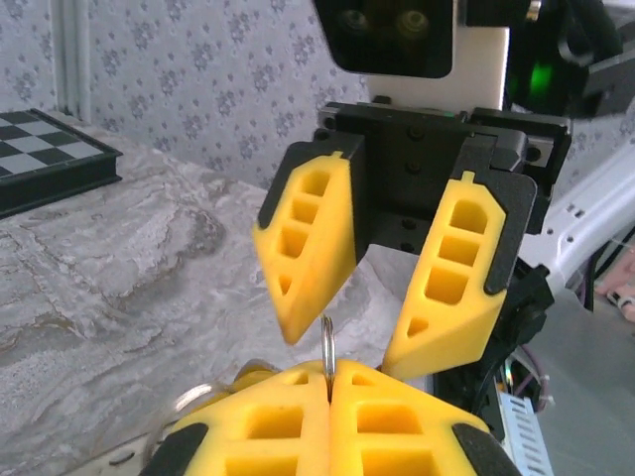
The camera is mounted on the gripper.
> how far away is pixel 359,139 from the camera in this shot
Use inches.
5.7
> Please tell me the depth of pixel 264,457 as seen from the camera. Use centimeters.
5.8
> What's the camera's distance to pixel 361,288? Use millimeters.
524
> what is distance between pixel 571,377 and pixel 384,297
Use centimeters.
25.6
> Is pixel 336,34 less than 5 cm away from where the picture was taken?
No.
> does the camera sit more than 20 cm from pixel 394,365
No.
